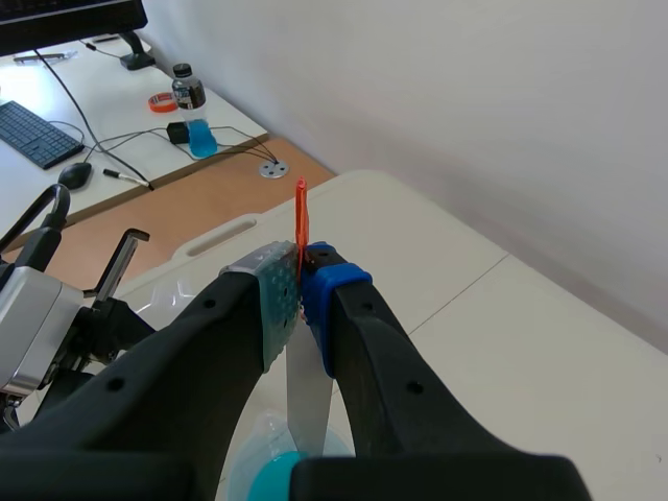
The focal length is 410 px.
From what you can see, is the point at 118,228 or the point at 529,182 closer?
the point at 529,182

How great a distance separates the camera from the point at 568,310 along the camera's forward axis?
47.2cm

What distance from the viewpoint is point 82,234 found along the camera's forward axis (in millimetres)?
866

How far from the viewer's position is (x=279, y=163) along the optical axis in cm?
103.9

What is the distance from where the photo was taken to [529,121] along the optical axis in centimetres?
56.6

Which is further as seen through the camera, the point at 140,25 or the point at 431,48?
the point at 140,25

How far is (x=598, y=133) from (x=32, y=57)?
1824 millimetres

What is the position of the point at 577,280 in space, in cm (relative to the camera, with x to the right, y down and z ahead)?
(36.9, 4.9, 62.9)

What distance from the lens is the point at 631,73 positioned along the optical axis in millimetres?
446

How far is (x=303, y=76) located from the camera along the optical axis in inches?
36.11

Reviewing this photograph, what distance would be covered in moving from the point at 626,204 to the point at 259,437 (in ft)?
1.701

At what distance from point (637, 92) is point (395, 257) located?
0.331m

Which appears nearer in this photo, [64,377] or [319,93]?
[64,377]

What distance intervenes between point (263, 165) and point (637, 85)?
785 mm

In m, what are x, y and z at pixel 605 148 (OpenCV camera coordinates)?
(0.332, -0.125, 0.504)

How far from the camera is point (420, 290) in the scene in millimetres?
493

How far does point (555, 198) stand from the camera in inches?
23.27
